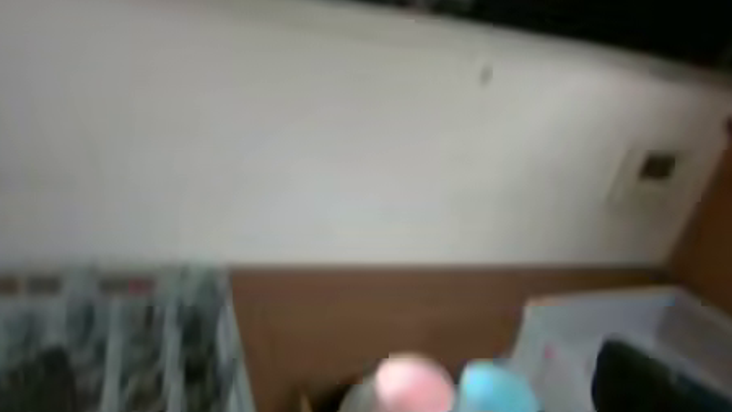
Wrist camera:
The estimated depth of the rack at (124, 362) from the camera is 541 mm.
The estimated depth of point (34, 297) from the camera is 536 mm.
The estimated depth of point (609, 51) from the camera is 812 mm.
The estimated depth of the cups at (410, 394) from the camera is 502 mm.
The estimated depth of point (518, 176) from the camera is 876 mm.
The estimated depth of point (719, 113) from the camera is 957 mm.
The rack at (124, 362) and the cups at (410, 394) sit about 295 mm from each other.
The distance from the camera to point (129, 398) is 506 mm.
